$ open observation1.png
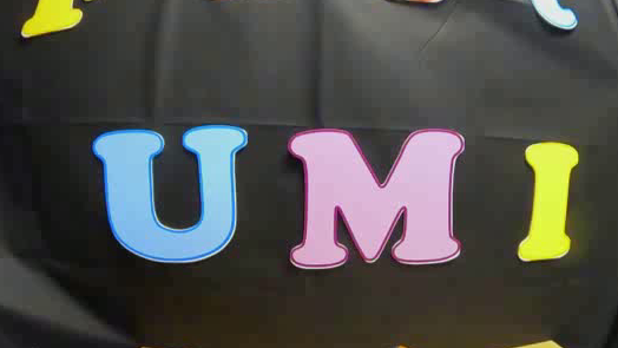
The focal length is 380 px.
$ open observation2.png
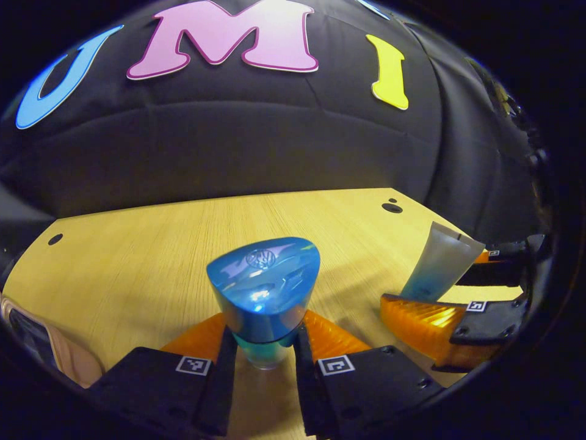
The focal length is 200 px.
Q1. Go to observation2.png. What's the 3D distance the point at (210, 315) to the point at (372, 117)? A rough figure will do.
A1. 529 millimeters.

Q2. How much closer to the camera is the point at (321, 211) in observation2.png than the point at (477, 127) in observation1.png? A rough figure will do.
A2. 342 millimeters.

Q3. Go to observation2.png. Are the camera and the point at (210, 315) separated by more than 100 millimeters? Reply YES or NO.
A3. YES.

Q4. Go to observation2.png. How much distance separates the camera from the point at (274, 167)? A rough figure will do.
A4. 405 millimeters.

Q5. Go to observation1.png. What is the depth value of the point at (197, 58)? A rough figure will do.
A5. 740 millimeters.

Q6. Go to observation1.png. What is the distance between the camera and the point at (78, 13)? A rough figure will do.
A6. 737 millimeters.

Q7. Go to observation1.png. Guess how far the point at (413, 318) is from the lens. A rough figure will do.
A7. 763 millimeters.

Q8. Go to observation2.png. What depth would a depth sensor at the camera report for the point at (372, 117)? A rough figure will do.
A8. 389 millimeters.

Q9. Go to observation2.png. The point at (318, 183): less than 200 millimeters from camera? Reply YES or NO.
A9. NO.

